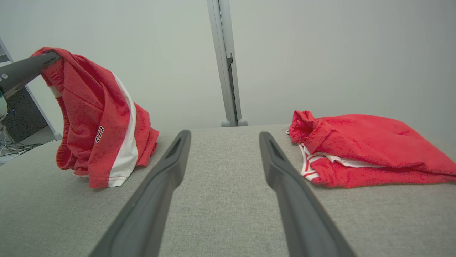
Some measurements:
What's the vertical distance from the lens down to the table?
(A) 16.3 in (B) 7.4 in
B
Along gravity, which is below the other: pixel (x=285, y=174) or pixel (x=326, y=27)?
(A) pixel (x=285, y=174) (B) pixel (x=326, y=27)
A
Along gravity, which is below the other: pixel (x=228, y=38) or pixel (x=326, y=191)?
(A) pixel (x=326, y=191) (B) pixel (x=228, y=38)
A
